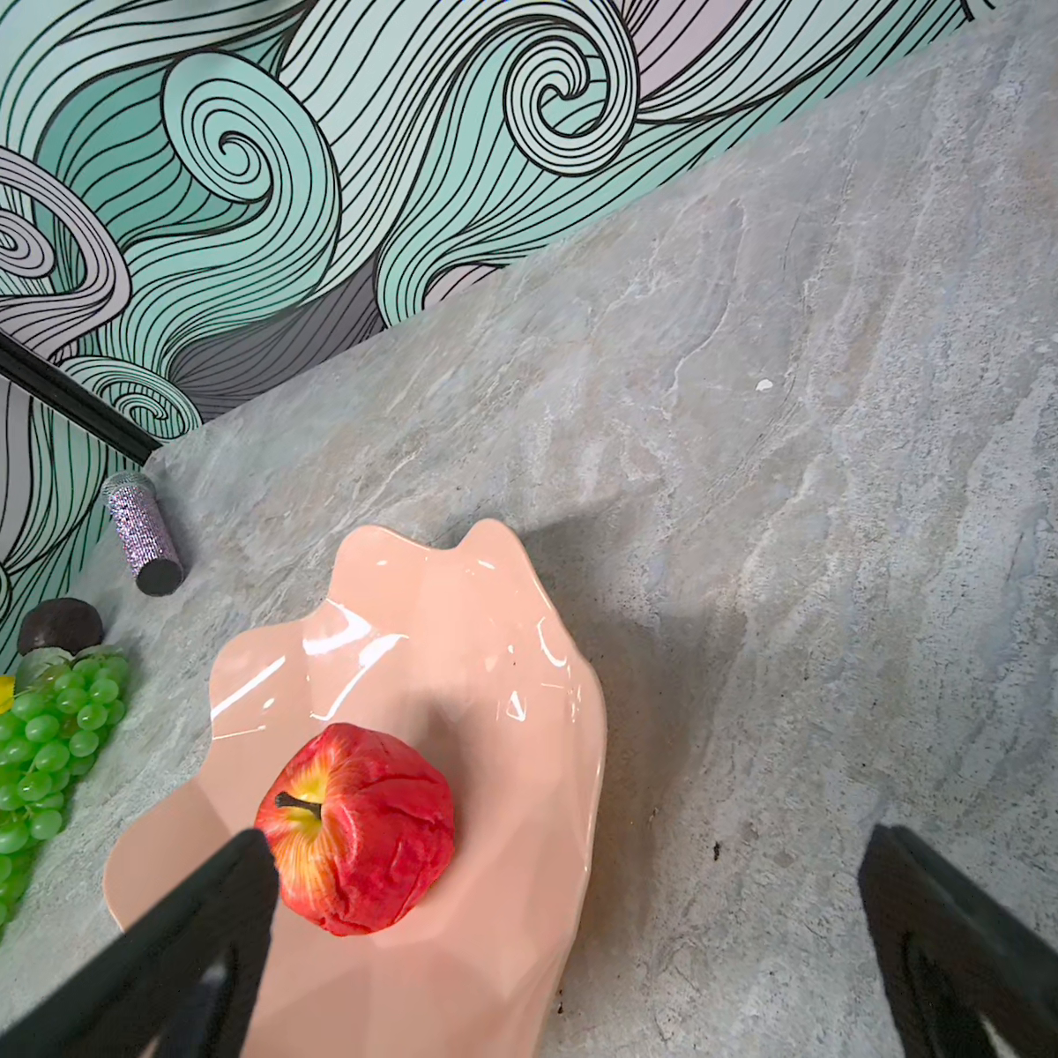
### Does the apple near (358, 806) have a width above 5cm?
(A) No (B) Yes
B

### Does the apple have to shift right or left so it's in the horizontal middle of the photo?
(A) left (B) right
B

